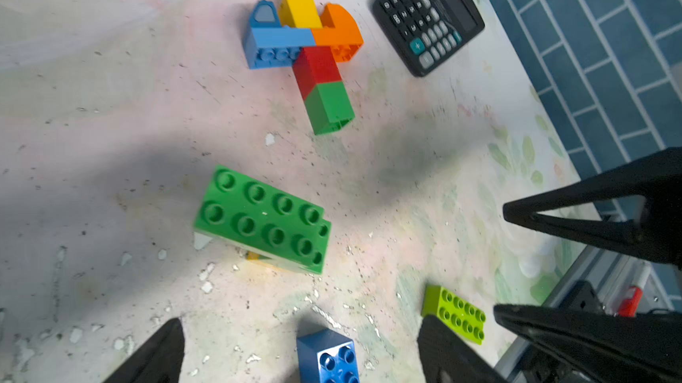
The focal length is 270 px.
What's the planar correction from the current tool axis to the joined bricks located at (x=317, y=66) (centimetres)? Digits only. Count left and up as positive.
[-1.6, 5.4]
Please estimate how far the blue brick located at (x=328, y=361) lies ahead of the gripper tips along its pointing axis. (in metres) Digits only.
0.050
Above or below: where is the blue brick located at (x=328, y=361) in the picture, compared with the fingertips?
below
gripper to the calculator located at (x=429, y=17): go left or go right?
right
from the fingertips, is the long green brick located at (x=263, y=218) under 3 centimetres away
no
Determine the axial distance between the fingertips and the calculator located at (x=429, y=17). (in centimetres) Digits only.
36.0
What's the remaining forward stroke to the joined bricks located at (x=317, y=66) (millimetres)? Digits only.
213
